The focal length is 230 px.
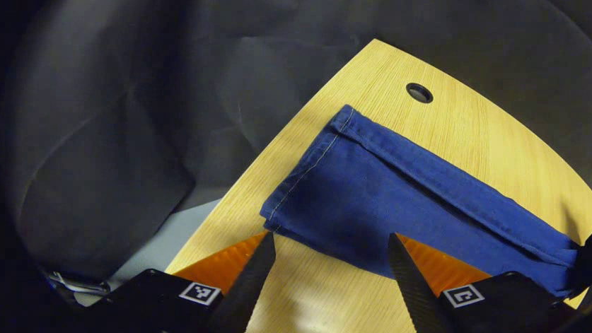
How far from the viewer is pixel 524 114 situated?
0.782ft

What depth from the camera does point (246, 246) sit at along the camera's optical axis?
128 millimetres

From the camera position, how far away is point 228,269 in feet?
0.329

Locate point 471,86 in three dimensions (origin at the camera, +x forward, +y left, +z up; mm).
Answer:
(285, -305, 155)

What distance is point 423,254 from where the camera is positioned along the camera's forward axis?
4.10 inches

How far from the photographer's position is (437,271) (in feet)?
0.274

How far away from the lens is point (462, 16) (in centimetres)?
18.4

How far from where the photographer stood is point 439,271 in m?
0.083

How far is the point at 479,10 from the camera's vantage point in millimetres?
155

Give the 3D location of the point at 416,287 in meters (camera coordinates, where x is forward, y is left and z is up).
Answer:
(0.082, -0.053, -0.067)

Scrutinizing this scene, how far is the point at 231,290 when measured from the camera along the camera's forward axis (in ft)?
0.269
